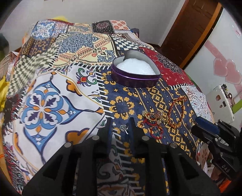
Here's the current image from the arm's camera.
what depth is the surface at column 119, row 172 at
7.7 cm, roughly.
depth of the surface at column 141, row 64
Looks like 20.0 cm.
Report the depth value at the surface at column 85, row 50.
Close to 20.3 cm.
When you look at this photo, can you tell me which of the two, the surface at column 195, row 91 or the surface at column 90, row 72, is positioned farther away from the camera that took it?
The more distant is the surface at column 195, row 91.
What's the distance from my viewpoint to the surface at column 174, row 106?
Approximately 17.2 cm.
